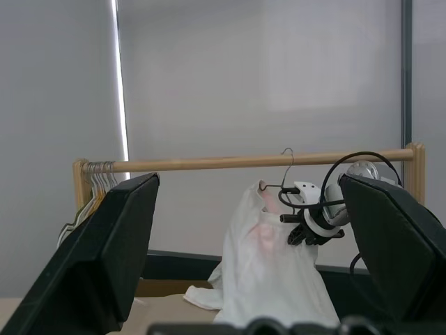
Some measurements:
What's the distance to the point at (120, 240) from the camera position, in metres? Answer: 0.069 metres.
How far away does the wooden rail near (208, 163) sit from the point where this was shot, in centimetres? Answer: 73.4 centimetres.
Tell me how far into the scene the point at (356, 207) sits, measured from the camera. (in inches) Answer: 3.8 inches.
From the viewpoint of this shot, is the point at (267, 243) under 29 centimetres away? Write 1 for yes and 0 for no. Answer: 0
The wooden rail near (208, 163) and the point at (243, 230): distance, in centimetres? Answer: 20.8 centimetres.
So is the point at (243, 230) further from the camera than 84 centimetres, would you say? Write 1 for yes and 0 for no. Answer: 0
